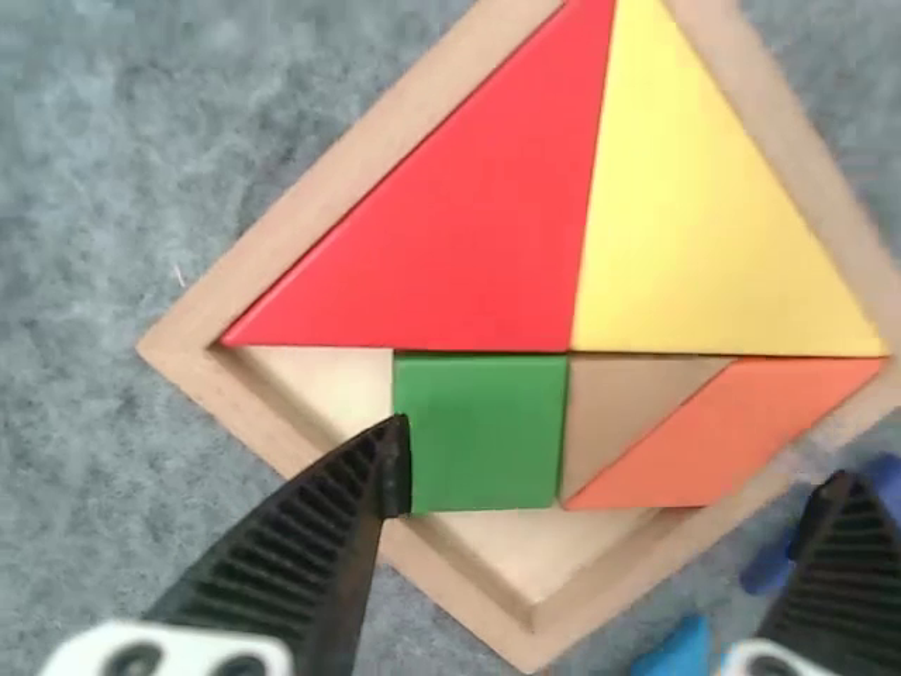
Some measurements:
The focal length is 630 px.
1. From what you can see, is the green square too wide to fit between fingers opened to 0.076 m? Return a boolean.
false
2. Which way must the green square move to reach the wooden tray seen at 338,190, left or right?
left
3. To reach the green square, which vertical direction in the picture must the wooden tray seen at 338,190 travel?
down
